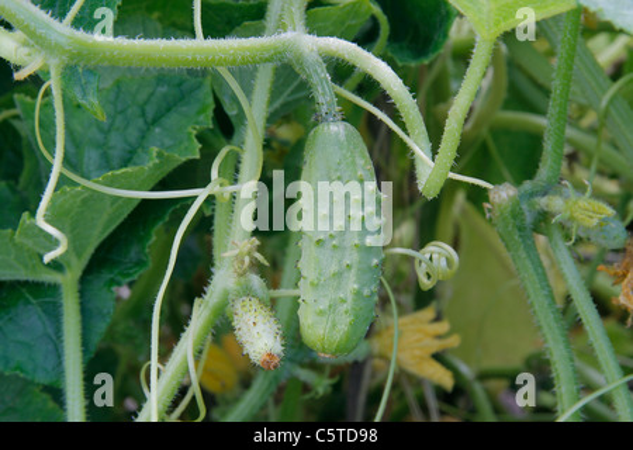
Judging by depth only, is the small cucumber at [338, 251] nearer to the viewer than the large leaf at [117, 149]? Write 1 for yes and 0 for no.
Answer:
1
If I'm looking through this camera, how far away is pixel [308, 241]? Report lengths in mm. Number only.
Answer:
402
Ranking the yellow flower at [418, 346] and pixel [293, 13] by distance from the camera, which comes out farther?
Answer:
yellow flower at [418, 346]
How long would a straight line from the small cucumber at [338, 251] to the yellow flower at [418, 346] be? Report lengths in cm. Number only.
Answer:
17.3
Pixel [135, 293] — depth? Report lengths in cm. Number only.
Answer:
57.2
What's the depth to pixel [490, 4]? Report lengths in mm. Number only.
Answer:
384
